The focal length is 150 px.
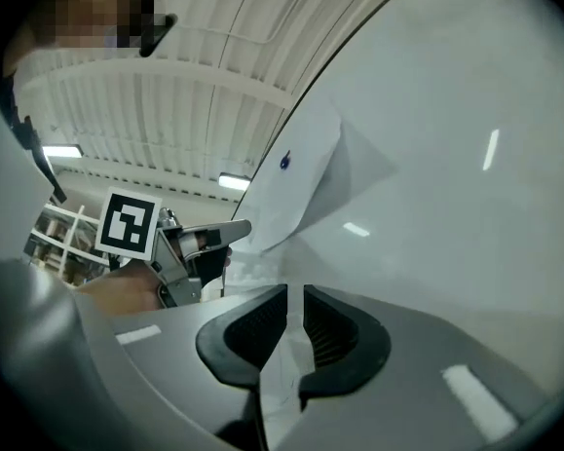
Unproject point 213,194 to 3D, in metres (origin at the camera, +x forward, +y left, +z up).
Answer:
(2.482, 1.221, 0.539)

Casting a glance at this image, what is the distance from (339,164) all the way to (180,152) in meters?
2.284

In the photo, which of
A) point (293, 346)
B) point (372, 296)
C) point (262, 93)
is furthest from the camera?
point (262, 93)

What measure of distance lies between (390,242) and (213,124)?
6.343 feet

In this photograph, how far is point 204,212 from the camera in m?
2.469

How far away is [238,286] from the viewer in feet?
1.488

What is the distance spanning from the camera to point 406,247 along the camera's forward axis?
0.083 metres

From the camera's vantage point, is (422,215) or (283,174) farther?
(283,174)

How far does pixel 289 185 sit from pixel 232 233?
0.445 feet

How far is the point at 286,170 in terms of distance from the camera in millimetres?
289

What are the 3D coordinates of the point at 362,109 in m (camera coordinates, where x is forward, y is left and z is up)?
(0.131, -0.096, 0.140)

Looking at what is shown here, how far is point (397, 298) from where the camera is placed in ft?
0.266

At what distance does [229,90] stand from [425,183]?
174.5 cm

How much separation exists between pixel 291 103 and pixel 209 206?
7.022 ft

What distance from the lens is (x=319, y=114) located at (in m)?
0.215

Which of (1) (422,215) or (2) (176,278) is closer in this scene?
(1) (422,215)

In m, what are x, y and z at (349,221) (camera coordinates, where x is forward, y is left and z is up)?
(0.135, -0.065, 0.003)

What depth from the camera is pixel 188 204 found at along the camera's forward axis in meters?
2.385

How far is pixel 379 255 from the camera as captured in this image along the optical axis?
10.1 cm

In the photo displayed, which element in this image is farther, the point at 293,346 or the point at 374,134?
the point at 293,346

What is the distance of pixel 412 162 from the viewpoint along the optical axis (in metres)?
0.083

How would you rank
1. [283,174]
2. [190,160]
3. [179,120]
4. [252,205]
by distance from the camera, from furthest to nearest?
[190,160] → [179,120] → [252,205] → [283,174]

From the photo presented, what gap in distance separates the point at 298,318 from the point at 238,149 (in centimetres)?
198.7
